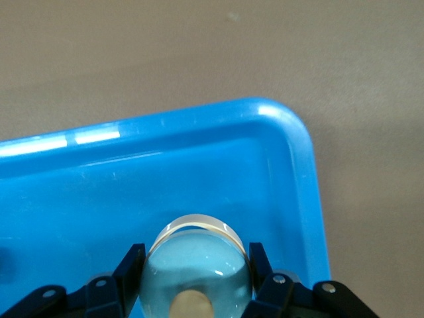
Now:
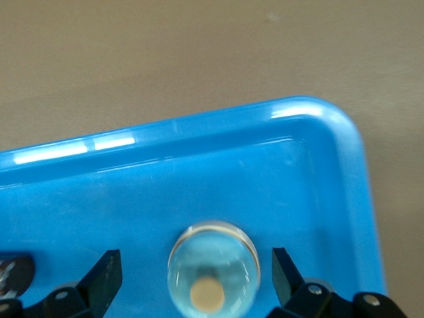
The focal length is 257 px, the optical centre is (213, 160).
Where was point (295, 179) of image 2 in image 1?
[255, 176]
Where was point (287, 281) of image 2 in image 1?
on the gripper
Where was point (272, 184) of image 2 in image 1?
[233, 181]
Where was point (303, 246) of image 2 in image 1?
[261, 238]
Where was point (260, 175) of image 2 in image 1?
[221, 172]
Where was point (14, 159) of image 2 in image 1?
out of view
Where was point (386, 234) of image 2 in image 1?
[338, 227]
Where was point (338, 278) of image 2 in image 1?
[292, 268]
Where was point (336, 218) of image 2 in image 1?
[289, 214]
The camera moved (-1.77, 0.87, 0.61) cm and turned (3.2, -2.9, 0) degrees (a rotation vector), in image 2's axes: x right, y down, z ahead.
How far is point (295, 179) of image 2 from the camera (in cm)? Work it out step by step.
Match in image 1: (255, 176)
Lens distortion: small
Corrected for the turn = (255, 176) rotated by (-3.2, 2.9, 0) degrees = (269, 191)
Disparity in x = 269 - 295 = -26 px
Pixels from centre = 269 - 213 = 56 px
Depth = (focal length × move right - pixels from centre × move ahead) / disparity = (257 × (-1.77) - 56 × 0.61) / (-26) = (-454.89 - 34.16) / (-26) = -489.05 / (-26) = 18.8 cm
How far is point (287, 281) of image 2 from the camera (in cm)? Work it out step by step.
Match in image 1: it moves with the camera, so can't triangulate
Depth by eye ≈ 11.5 cm
